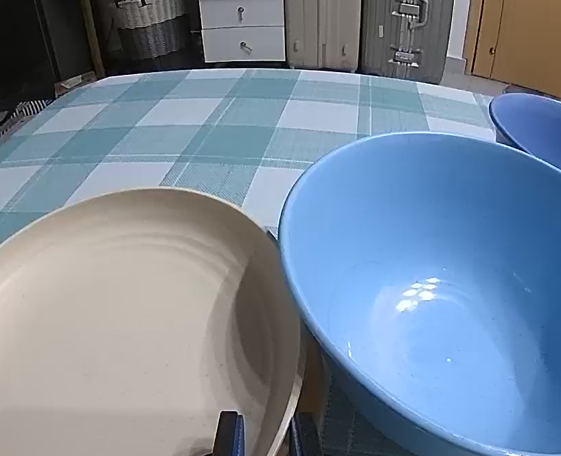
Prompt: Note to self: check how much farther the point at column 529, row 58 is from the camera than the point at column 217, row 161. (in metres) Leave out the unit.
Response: 1.72

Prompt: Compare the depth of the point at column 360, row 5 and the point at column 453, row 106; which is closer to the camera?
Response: point at column 453, row 106

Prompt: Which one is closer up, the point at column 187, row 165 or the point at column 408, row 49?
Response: point at column 187, row 165

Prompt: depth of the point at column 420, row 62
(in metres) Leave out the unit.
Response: 1.75

